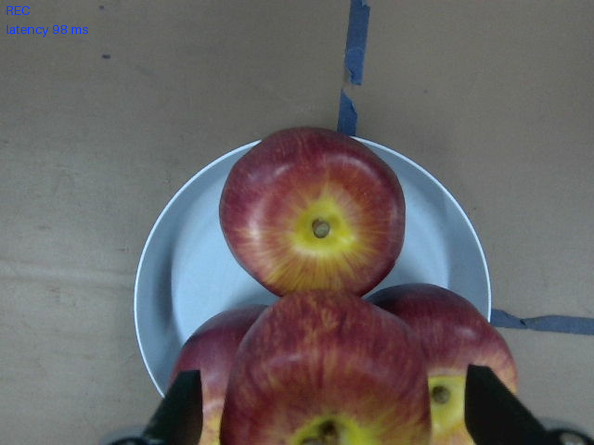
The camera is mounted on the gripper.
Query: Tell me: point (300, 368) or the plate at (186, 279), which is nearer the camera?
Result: Point (300, 368)
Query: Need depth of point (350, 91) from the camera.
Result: 22.2 cm
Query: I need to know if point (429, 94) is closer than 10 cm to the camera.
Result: Nope
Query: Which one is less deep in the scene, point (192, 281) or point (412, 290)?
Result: Point (412, 290)
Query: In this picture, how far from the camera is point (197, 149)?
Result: 22.7 cm
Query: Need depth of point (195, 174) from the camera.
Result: 22.1 cm
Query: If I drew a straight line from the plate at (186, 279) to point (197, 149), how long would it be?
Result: 7.0 cm
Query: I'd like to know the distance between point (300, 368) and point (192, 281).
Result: 12.7 cm
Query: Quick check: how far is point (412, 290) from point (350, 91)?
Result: 10.5 cm
